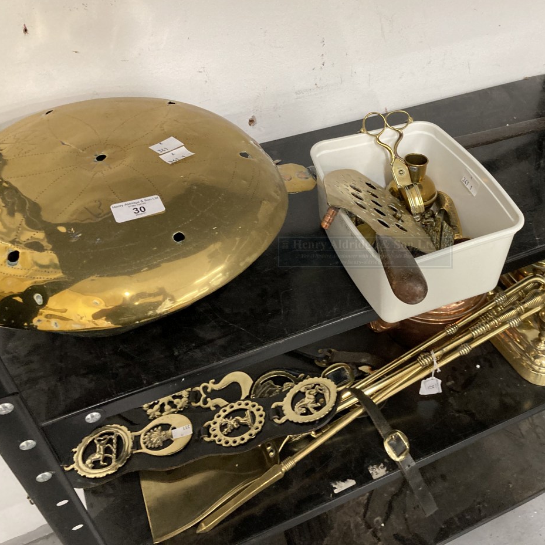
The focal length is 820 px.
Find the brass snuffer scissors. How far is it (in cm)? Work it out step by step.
Location: (396, 159)
Edges: (379, 112), (417, 213)
Size in the image = √((417 - 379)² + (213 - 112)²) = 108 px
Actual size ≈ 13.0 cm
Depth = focal length × actual size / size in the image = 820 × 13.0 / 108 = 98.7 cm
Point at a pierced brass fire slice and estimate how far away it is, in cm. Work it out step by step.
Location: (375, 207)
Edges: (326, 174), (435, 249)
Size in the image = √((435 - 326)² + (249 - 174)²) = 132 px
Actual size ≈ 14.7 cm
Depth = focal length × actual size / size in the image = 820 × 14.7 / 132 = 91.3 cm
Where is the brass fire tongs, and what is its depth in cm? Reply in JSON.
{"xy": [425, 361], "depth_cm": 111.2}
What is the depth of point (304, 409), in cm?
100.2
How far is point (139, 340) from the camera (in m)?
0.849
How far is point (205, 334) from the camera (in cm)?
85.7
